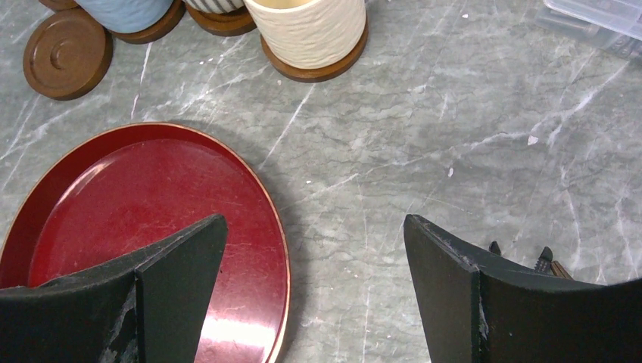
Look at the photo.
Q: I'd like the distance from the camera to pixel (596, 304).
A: The depth is 4.5 centimeters.
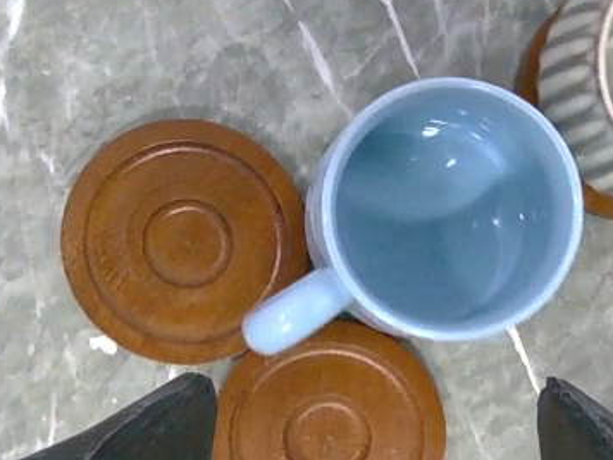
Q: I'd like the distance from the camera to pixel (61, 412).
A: The depth is 35.6 centimeters.
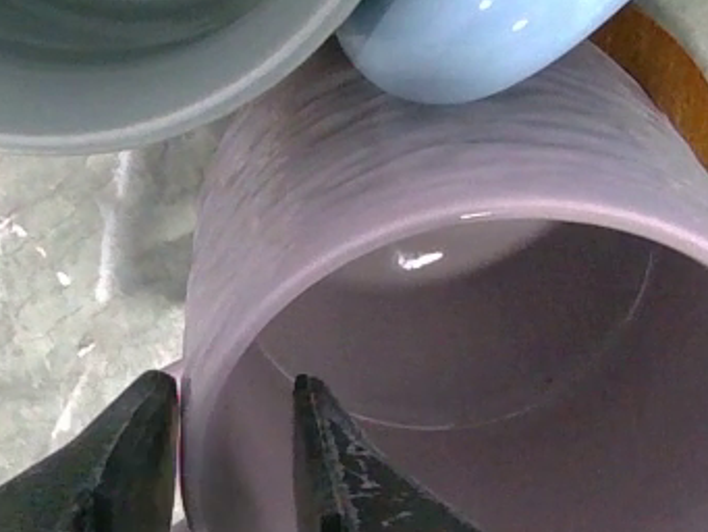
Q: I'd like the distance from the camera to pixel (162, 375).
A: The depth is 13.7 centimeters.
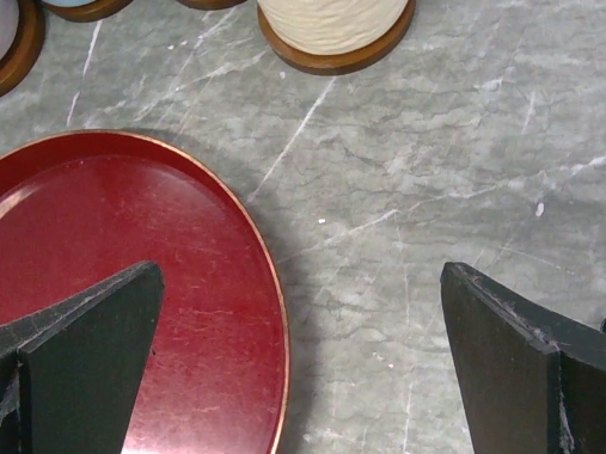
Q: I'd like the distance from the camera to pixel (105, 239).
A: The depth is 36.1 centimeters.
